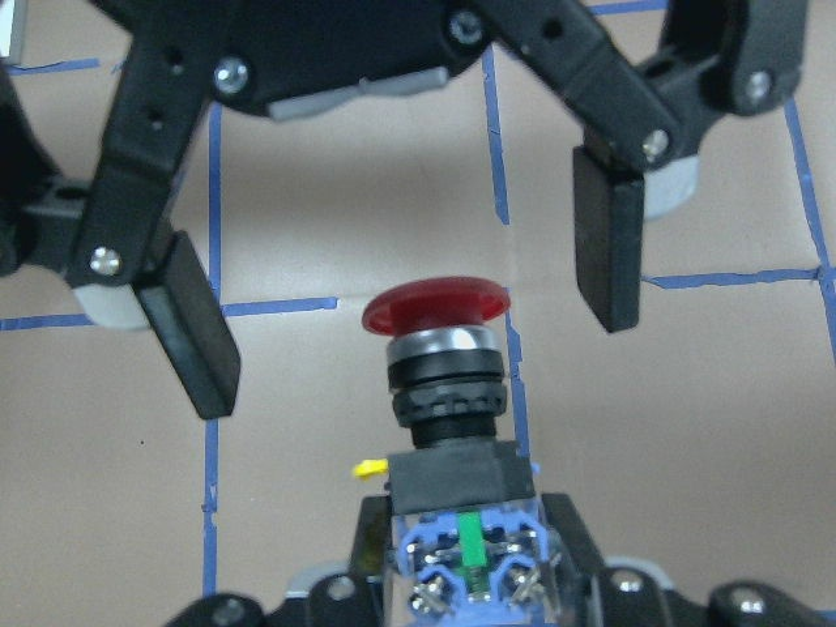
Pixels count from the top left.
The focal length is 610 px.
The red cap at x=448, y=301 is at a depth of 16 centimetres.
